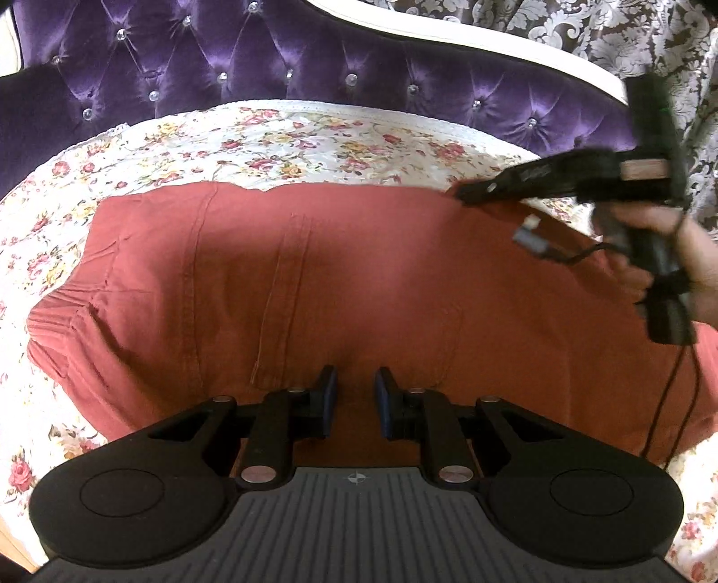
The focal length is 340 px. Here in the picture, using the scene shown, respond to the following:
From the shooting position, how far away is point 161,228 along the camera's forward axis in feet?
0.541

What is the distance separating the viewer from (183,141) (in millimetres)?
315

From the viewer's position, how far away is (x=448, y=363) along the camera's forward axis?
15.8 cm

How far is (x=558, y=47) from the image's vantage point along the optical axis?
0.355 meters

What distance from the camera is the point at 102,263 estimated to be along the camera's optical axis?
152 mm

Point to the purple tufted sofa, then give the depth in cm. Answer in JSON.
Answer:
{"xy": [269, 58], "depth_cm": 37.5}

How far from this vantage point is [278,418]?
84 millimetres

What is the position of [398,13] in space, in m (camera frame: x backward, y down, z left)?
(-0.360, -0.428, -0.063)

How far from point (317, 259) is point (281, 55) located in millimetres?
391

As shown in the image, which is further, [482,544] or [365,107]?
[365,107]

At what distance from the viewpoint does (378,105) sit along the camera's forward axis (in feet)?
1.427

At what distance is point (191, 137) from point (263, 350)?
31.3cm

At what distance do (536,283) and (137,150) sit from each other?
41.2cm

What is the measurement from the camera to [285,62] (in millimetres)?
384

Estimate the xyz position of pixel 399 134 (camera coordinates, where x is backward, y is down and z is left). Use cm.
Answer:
(-37.7, -20.5, -5.4)

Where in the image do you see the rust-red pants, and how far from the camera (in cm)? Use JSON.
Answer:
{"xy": [359, 278], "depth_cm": 17.5}

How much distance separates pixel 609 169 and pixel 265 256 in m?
0.202

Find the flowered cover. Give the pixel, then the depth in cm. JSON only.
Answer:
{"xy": [286, 138], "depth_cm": 33.4}

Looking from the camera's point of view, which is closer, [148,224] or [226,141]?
[148,224]

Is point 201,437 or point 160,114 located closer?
point 201,437
